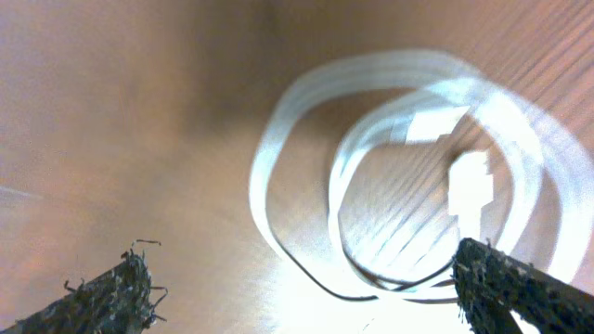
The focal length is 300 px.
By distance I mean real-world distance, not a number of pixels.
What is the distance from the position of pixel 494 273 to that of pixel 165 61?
0.574 feet

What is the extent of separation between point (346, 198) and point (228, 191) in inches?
2.60

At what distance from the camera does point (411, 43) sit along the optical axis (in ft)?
0.49

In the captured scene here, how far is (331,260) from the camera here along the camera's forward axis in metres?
0.17

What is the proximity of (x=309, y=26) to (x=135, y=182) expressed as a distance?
0.13m

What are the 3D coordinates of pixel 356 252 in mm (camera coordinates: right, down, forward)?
(34, 48, 166)

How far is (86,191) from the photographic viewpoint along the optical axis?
0.603 feet

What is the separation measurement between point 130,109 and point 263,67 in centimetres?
8.2

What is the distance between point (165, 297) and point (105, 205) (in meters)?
0.07

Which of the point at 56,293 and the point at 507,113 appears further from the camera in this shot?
the point at 56,293

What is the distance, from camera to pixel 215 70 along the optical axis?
0.16m

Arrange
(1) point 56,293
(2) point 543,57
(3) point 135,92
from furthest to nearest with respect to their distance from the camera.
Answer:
1. (1) point 56,293
2. (3) point 135,92
3. (2) point 543,57

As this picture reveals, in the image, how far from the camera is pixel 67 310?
6.4 cm

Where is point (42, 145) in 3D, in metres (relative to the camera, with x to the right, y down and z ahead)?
(-0.156, -0.013, 0.184)

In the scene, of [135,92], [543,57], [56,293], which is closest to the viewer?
[543,57]

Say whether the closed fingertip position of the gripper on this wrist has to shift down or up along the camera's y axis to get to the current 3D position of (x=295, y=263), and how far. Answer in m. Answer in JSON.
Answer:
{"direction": "down", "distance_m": 0.021}

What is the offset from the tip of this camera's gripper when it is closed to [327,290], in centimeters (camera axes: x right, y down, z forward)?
(1.9, 3.6, 7.6)

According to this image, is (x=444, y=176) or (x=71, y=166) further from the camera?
(x=71, y=166)

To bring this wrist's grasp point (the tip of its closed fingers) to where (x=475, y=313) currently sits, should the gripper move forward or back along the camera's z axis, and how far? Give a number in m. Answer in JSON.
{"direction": "back", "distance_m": 0.018}

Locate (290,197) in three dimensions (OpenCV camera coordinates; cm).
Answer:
(-0.2, 1.7, 16.7)

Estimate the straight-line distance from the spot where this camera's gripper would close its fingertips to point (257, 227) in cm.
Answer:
8.0

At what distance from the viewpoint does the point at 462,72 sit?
0.15 meters

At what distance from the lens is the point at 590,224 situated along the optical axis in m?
0.15

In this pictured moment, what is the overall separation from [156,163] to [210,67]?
0.210ft

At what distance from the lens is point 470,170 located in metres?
0.15

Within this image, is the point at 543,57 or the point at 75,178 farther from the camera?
the point at 75,178

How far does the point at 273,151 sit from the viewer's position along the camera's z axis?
0.542ft
